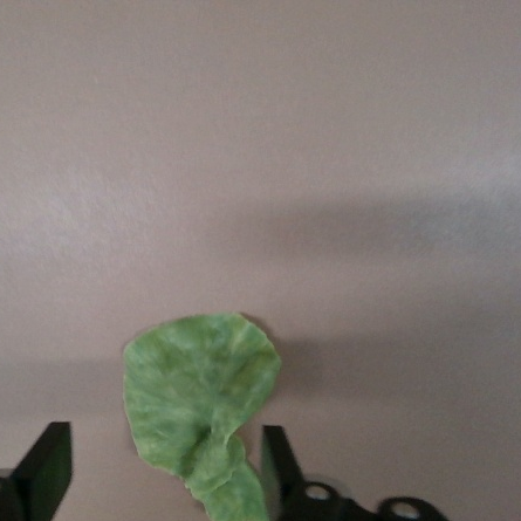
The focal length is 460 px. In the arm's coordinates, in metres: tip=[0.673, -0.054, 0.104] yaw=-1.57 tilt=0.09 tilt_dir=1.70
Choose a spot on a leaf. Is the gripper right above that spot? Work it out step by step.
Leaf: pixel (198, 403)
Going straight down, the gripper lands at: (191, 376)
Error right in the picture: about 0.004 m
Error up in the picture: about -0.016 m
Picture right, in the arm's axes = (cos(yaw), sin(yaw)) = (cos(-1.57), sin(-1.57)) = (0.001, -1.000)
Picture up, in the arm's axes = (-sin(yaw), cos(yaw)) = (1.000, 0.001)
Move = error right * picture right + error up * picture up = 0.004 * (0.001, -1.000) + (-0.016) * (1.000, 0.001) = (-0.016, -0.004) m
Target = tip + move = (0.673, -0.054) + (-0.016, -0.004) = (0.657, -0.058) m
Length of the move = sqrt((-0.016)^2 + (-0.004)^2) = 0.016 m
Lined up (within 0.02 m)? 0.016 < 0.02, so yes
